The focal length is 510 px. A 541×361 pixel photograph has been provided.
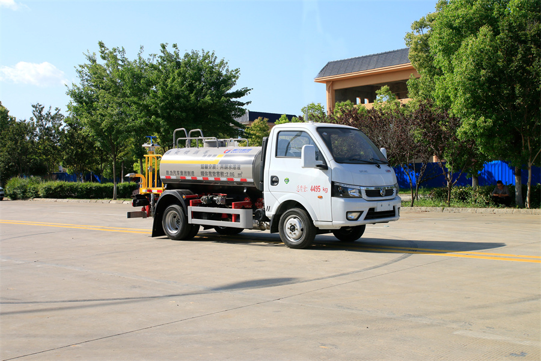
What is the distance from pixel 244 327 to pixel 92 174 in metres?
55.5

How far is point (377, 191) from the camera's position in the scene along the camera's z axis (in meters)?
10.2

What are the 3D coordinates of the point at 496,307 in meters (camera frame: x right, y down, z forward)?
(2.59, 1.45, 5.85)

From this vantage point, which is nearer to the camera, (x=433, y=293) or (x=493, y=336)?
(x=493, y=336)

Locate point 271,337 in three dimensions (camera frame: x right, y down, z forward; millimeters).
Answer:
(9, 1535, 5016)

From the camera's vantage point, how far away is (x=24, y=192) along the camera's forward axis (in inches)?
1581

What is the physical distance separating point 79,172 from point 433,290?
44.0 m

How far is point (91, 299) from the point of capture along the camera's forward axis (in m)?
6.77

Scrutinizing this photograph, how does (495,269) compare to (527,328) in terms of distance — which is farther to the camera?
(495,269)

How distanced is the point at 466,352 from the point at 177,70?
2810 cm

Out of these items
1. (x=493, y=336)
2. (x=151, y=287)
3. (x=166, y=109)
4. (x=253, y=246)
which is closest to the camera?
(x=493, y=336)

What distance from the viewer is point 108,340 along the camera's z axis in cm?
503

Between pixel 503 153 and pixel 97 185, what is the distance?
2883 cm

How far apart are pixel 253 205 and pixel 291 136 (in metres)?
2.13

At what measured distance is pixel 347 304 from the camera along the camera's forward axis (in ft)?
20.1

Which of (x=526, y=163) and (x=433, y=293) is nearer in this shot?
(x=433, y=293)

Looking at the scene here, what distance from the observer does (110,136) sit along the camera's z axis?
3500 centimetres

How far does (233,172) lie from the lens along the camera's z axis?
11.9 m

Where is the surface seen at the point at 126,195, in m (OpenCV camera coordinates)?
(-10.79, 1.15, 38.34)

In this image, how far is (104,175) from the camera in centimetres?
5803

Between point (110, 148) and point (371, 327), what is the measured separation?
34.6 metres

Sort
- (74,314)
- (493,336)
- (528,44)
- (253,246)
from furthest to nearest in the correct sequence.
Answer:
(528,44)
(253,246)
(74,314)
(493,336)

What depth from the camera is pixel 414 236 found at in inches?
491
